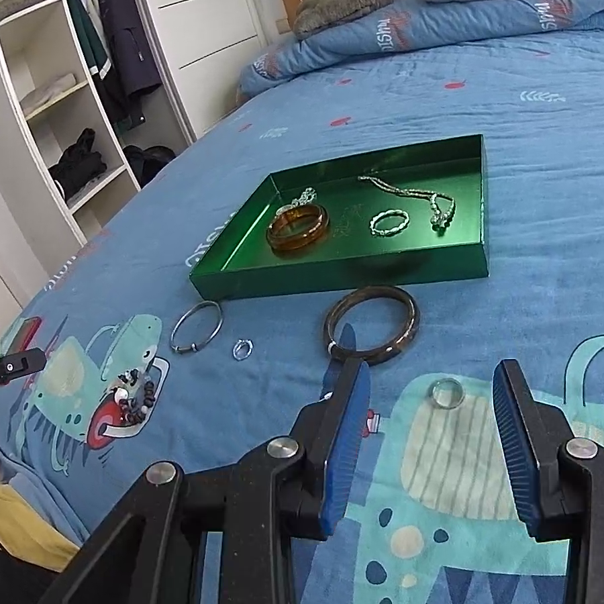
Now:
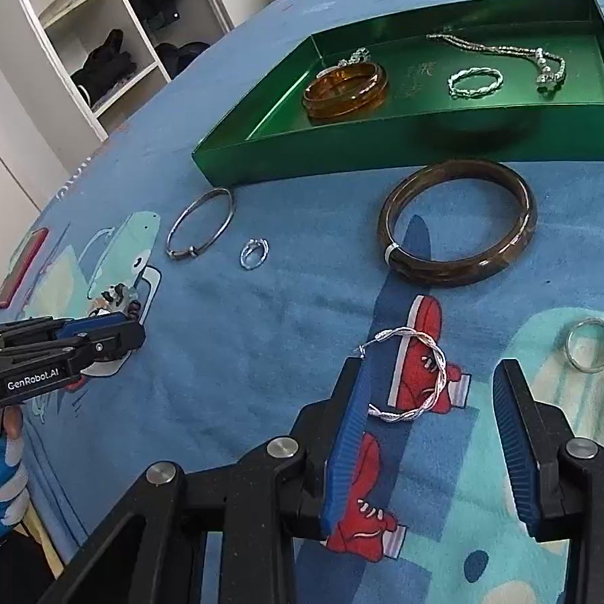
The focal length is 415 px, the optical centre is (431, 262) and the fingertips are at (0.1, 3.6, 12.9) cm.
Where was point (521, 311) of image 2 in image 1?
[408, 376]
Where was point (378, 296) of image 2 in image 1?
[325, 373]
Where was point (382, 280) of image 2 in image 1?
[327, 363]
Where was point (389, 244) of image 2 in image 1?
[330, 342]
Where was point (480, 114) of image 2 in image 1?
[387, 256]
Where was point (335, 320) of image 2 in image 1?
[299, 389]
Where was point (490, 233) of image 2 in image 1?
[391, 332]
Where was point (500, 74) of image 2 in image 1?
[407, 215]
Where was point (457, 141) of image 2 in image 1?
[373, 272]
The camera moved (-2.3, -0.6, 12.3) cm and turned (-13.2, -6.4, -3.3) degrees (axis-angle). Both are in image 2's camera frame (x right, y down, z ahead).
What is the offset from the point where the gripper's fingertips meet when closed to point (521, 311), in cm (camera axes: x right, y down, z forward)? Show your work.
Match in image 1: (408, 376)
Lens distortion: small
With the camera's turn undone = (408, 376) rotated by (13.2, 6.4, 3.3) degrees = (451, 277)
Parallax in x = 451 - 521 = -70 px
Pixels from centre = 451 - 431 = 20 px
Depth = (focal length × move right - pixels from centre × move ahead) / parallax = (415 × (-2.3) - 20 × 12.3) / (-70) = (-954.5 - 246) / (-70) = -1200.5 / (-70) = 17.1 cm
Right of the camera = (x - centre x) × depth / focal length = (521 - 431) × 17.1 / 415 = 3.7 cm
Down from the camera = (y - centre y) × depth / focal length = (311 - 262) × 17.1 / 415 = 2.0 cm
From the fingertips = (right, down, depth) - fingertips = (3.7, 2.0, 17.1) - (0.1, 3.6, 12.9) = (3.6, -1.6, 4.2) cm
Would closing now pinch that exact spot? no
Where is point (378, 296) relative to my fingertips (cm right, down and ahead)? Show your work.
Match in image 1: (325, 373)
Lens distortion: too large to triangulate
Depth ≈ 18.5 cm
Right of the camera = (x - centre x) × depth / focal length = (378 - 431) × 18.5 / 415 = -2.4 cm
Down from the camera = (y - centre y) × depth / focal length = (296 - 262) × 18.5 / 415 = 1.5 cm
From the fingertips = (right, down, depth) - fingertips = (-2.4, 1.5, 18.5) - (0.1, 3.6, 12.9) = (-2.5, -2.1, 5.6) cm
Would closing now pinch that exact spot? no
